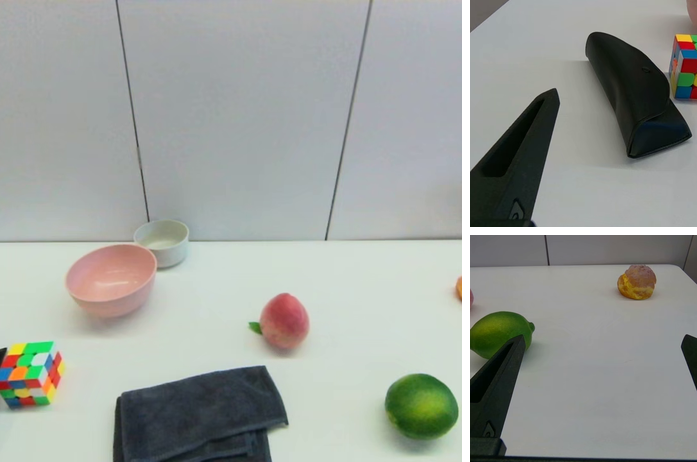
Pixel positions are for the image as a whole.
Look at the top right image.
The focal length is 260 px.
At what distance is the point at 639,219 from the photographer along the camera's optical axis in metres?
0.188

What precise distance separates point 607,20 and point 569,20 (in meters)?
0.066

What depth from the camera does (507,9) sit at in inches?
19.70

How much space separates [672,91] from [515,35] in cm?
26.1

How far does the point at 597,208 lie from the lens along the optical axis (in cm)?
20.0

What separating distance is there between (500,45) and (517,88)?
4.49 inches

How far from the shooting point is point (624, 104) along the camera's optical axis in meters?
0.236

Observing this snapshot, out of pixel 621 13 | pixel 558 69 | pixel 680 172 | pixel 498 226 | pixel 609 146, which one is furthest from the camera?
pixel 621 13

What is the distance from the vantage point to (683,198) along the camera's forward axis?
0.637 ft

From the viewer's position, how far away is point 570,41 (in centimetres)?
39.7

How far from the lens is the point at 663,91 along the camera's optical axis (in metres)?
0.240

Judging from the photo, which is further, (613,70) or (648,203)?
(613,70)

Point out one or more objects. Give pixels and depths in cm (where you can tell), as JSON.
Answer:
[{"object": "white bench", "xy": [500, 40], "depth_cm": 41.1}, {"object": "flat black soft glasses case", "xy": [636, 92]}]

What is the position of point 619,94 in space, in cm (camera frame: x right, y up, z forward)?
(3.6, 1.9, 25.0)

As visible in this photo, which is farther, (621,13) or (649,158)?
(621,13)

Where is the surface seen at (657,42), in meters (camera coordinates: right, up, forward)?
(0.116, 0.113, 0.385)

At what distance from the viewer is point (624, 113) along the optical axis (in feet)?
0.766

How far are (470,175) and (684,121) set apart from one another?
0.646ft
